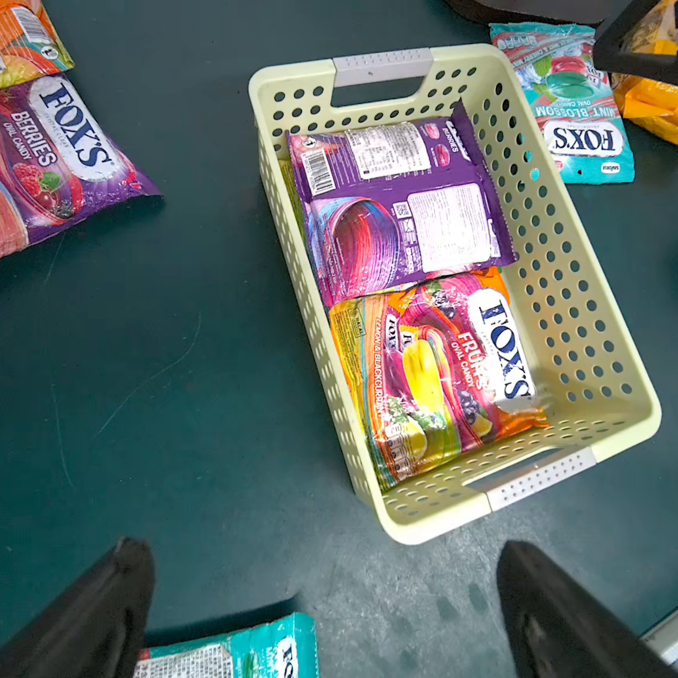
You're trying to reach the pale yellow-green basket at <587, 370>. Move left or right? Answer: right
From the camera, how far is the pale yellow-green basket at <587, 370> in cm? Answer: 30.0
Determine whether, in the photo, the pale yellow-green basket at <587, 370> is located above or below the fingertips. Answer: above
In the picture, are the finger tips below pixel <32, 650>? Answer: no
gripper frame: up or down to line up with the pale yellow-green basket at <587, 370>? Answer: down
